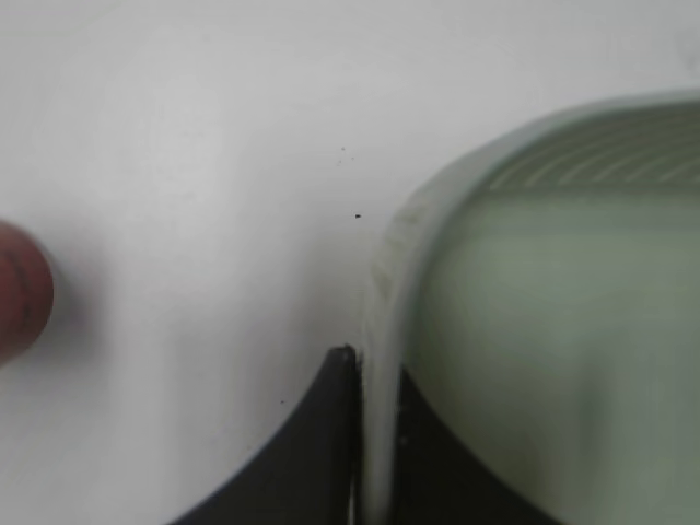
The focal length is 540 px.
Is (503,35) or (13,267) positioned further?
(503,35)

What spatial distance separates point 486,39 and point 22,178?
0.176 m

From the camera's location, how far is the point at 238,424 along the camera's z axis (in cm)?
20.8

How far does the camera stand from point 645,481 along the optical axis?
0.188 m

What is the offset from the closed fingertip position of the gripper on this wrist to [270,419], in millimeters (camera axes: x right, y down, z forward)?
(-33, 32, 89)

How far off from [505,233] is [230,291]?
102 mm

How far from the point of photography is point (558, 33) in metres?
0.211

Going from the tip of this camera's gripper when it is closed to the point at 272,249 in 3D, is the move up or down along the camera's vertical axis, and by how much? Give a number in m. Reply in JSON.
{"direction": "up", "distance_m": 0.033}

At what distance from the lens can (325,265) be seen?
20.8 centimetres

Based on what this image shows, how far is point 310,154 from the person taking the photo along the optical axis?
0.204 meters

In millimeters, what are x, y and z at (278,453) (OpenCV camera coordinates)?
(-10, 30, 78)

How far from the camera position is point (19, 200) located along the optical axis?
0.190m

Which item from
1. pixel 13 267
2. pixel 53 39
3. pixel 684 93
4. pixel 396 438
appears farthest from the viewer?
pixel 684 93

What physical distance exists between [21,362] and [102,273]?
4.2 centimetres

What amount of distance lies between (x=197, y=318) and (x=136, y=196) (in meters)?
0.050

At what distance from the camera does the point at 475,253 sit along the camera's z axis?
0.578ft

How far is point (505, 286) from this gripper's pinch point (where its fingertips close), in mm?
79

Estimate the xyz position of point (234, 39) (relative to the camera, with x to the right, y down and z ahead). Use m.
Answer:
(-0.042, -0.074, 0.197)

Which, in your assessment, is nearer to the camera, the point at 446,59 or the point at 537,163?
the point at 537,163

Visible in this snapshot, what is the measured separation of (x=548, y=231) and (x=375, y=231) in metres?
0.064

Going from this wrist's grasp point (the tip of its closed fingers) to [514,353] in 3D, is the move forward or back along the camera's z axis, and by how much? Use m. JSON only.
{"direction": "forward", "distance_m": 0.059}

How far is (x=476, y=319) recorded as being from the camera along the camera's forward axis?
6.97 inches

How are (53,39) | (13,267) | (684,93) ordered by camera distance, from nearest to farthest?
(13,267) < (53,39) < (684,93)

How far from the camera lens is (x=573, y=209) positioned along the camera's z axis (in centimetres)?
17.9

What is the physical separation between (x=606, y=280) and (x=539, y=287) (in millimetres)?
23

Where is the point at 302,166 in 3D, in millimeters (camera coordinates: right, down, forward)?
(-18, -29, 204)

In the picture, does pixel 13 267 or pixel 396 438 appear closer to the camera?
pixel 396 438
